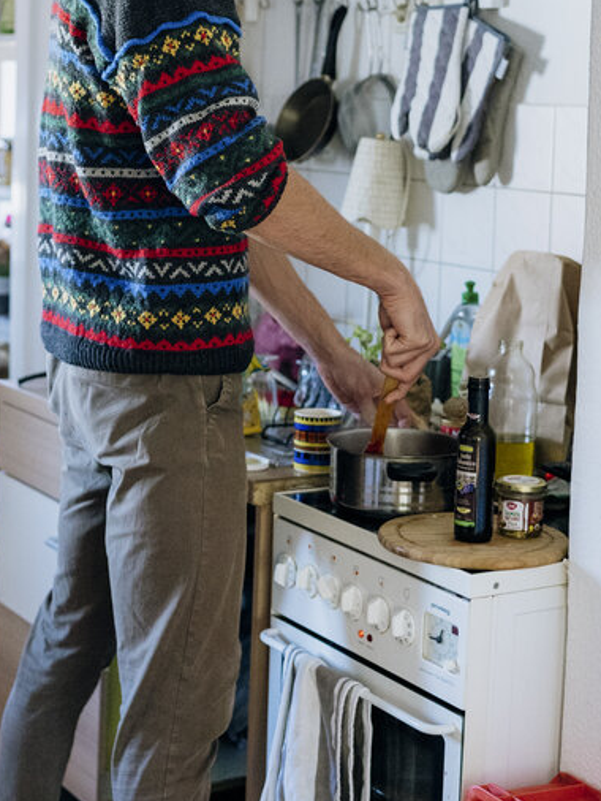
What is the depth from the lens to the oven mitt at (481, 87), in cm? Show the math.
Edges: (489, 23), (459, 162)
Real size parallel to the image plane ~ 24.2 cm
Apparent size = sqrt((489 - 459)**2 + (162 - 23)**2) = 142 px
Focal length ~ 1540 px
Distance = focal length * real size / apparent size = 1540 * 24.2 / 142 = 262.5 cm
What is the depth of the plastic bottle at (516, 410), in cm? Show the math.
Edges: (512, 342), (512, 475)
Real size parallel to the image plane ~ 19.1 cm
Apparent size = 475 - 342 = 133 px
Distance = focal length * real size / apparent size = 1540 * 19.1 / 133 = 221.2 cm
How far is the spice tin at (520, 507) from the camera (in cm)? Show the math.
Edges: (520, 474), (520, 539)
Real size parallel to the image plane ~ 8.3 cm
Apparent size = 539 - 474 = 65 px
Distance = focal length * real size / apparent size = 1540 * 8.3 / 65 = 196.6 cm
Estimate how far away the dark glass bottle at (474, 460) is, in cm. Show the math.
Edges: (479, 377), (471, 543)
Real size parallel to the image plane ~ 20.9 cm
Apparent size = sqrt((479 - 471)**2 + (543 - 377)**2) = 166 px
Distance = focal length * real size / apparent size = 1540 * 20.9 / 166 = 193.9 cm
